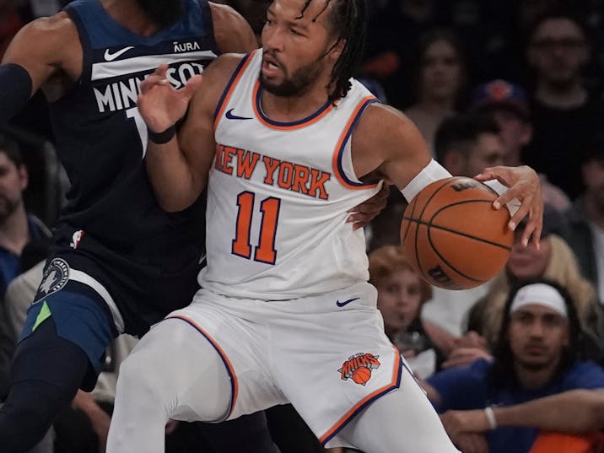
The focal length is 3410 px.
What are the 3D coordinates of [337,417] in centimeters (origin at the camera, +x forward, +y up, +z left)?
(958, -54, -10)

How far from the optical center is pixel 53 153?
16.8 metres

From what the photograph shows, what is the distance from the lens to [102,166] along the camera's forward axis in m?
10.4

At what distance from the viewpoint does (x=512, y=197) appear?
9533 mm

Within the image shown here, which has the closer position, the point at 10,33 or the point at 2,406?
the point at 2,406

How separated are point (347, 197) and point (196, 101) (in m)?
0.55

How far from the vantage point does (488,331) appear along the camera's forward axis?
48.0 feet

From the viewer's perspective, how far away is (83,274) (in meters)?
10.1

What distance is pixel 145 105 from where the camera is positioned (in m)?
9.79

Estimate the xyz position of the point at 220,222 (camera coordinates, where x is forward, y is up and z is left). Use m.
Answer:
(10.03, 0.01, 0.24)

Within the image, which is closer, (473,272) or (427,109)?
(473,272)

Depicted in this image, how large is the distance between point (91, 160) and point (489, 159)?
5923 mm

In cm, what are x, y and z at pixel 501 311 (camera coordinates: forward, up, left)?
(1454, -36, -85)

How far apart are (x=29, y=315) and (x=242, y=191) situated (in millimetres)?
742

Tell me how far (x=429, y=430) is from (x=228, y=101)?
1.27m

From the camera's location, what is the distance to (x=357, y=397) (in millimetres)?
9528

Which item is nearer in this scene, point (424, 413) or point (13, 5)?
point (424, 413)

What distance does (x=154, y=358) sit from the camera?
950 cm

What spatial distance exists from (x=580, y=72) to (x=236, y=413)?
9861 mm

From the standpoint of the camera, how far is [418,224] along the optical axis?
953 centimetres

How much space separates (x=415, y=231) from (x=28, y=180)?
729 centimetres
